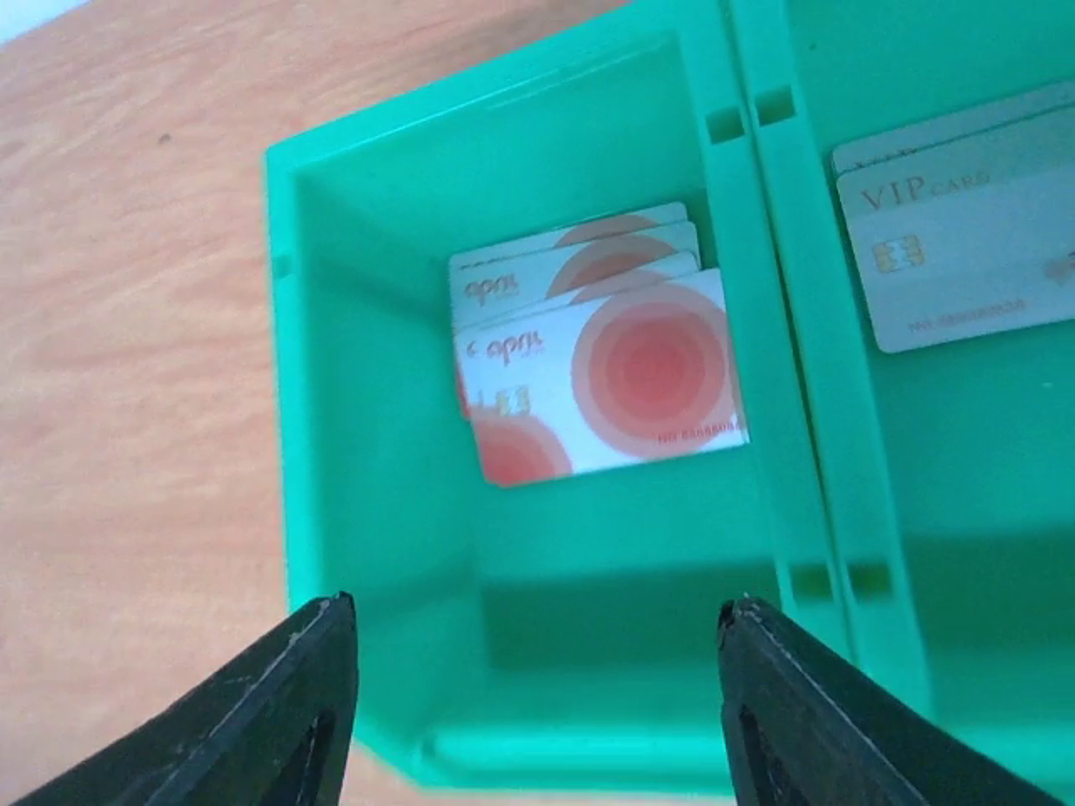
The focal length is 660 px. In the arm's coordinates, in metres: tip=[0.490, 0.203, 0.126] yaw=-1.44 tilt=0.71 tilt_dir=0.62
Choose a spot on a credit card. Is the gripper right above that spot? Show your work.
Credit card: pixel (961, 227)
Where the gripper would land: (677, 567)
Offset right in the image ≈ 0.080 m
Offset up in the image ≈ 0.092 m
Image right, in the arm's axes = (cos(yaw), sin(yaw)) = (cos(-1.44), sin(-1.44)) = (0.130, -0.991)
Image up, in the arm's axes = (-sin(yaw), cos(yaw)) = (0.991, 0.130)
Move = offset right * image right + offset up * image up = 0.080 * (0.130, -0.991) + 0.092 * (0.991, 0.130) = (0.102, -0.067) m
Target = tip + move = (0.490, 0.203) + (0.102, -0.067) = (0.592, 0.136) m
Distance to move = sqrt(0.102^2 + (-0.067)^2) = 0.122 m
Lined up (within 0.02 m)? 0.122 >= 0.02, so no
